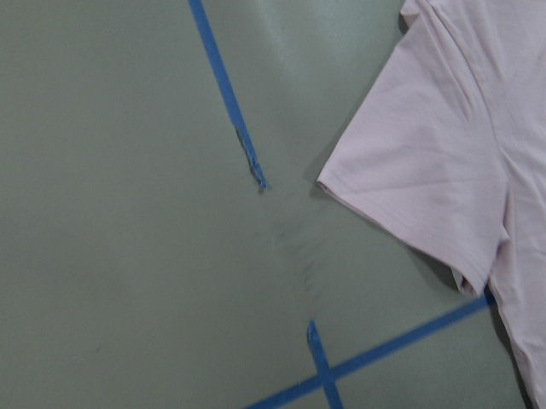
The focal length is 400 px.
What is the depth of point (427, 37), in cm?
35.8
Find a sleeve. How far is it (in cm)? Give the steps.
Position in the image: (414, 164)
Endpoints: (362, 105), (504, 175)
Size in pixels = √((504 - 362)² + (175 - 105)²) = 158 px
Actual size ≈ 14.4 cm
Distance from the camera = focal length · actual size / size in pixels = 400 · 14.4 / 158 = 36.5 cm
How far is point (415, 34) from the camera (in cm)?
35.5
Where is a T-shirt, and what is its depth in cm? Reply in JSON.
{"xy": [438, 158], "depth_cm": 34.3}
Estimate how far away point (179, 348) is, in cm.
28.1
